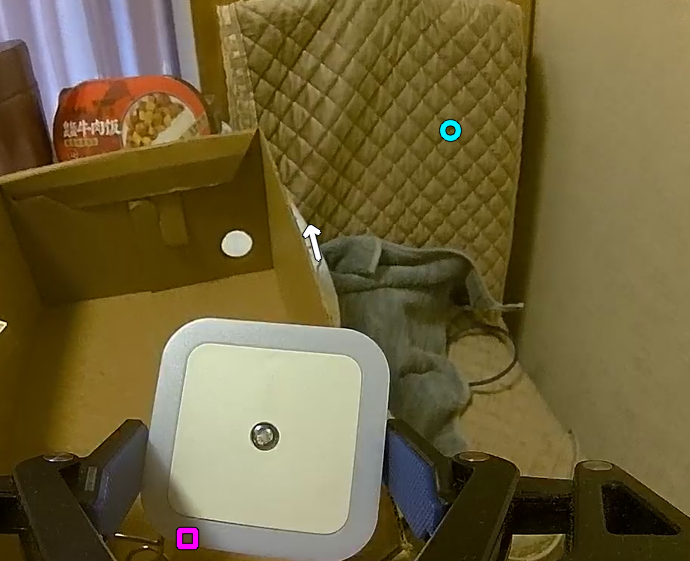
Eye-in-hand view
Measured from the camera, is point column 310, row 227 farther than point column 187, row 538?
Yep

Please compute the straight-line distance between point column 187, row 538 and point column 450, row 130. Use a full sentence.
Point column 187, row 538 and point column 450, row 130 sit about 71.6 cm from each other.

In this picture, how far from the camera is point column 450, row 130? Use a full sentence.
Point column 450, row 130 is at a depth of 75.8 cm.

